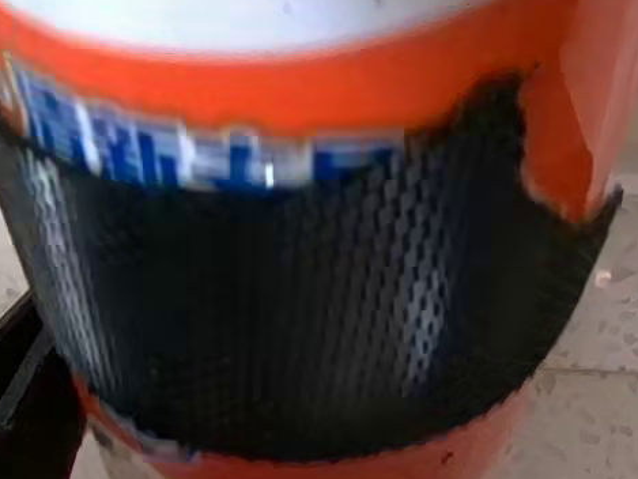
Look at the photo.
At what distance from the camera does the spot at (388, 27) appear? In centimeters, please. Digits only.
5.6
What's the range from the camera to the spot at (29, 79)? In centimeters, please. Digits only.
6.3
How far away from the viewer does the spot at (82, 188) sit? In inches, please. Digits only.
2.6
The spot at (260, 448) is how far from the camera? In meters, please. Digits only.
0.079
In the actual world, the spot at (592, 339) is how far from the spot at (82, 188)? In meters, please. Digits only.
0.156
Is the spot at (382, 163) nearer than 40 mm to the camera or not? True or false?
false
